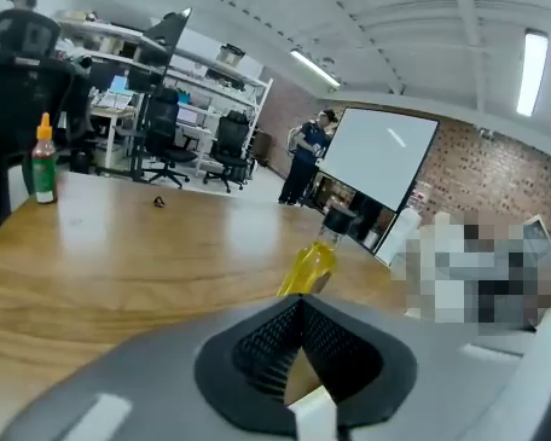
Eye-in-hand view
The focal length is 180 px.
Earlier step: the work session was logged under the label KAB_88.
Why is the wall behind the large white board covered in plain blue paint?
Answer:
The wall is not painted plain blue; it is made of exposed brick in reddish-brown tones.
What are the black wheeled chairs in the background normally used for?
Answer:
They are normally used for sitting at a desk while working.
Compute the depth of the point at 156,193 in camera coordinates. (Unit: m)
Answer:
Approx. 0.46 meters
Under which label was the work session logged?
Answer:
The work session was logged under the label KAB_88.
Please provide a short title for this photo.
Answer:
Gripper at a Wooden Table in a Workshop Office
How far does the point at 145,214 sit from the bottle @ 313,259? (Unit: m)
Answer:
Approx. 0.37 meters
